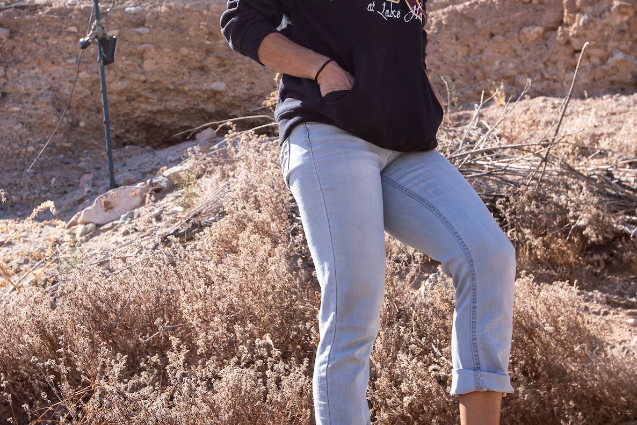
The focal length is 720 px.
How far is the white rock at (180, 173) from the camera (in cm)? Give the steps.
Opposite edges: (163, 176), (191, 164)
Real size ~ 23.7 cm
Apparent size = sqrt((191 - 163)**2 + (176 - 164)**2) = 30 px
Distance = focal length * real size / apparent size = 720 * 23.7 / 30 = 568.8 cm
